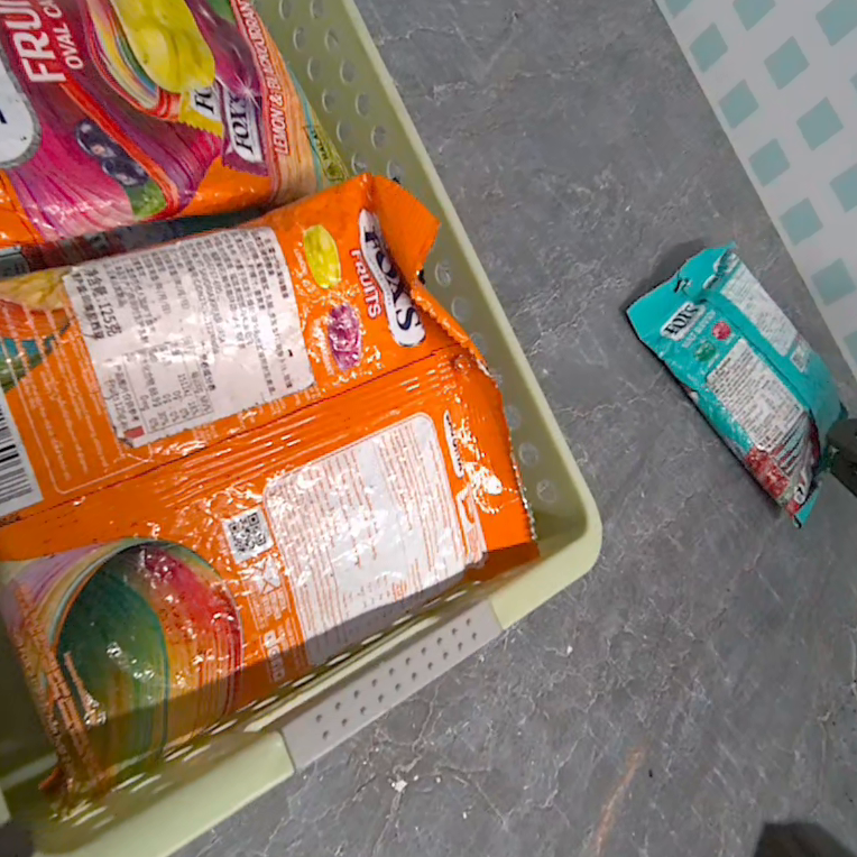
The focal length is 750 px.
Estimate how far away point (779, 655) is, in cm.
44.0
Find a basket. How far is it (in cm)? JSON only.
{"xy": [99, 840], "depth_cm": 16.2}
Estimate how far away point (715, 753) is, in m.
0.385
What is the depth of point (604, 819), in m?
0.336
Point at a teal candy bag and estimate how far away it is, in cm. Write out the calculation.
Pixel: (712, 325)
Edge pixels: (673, 277), (826, 465)
Apparent size = sqrt((826 - 673)**2 + (465 - 277)**2) = 242 px
True size ~ 16.1 cm
Distance from the camera = focal length * true size / apparent size = 750 * 16.1 / 242 = 49.9 cm
